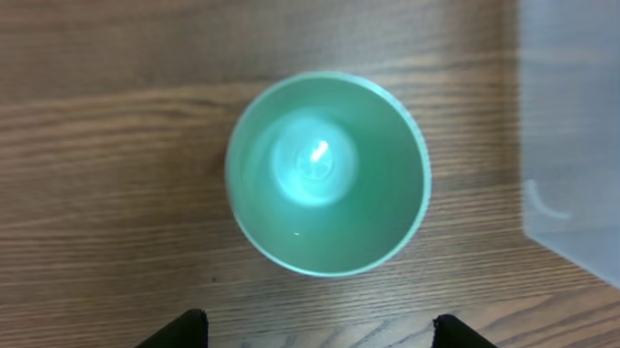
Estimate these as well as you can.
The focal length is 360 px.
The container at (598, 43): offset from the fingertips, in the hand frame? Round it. 17cm right, 6cm up and 17cm forward.
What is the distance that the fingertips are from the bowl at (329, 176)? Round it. 13cm.
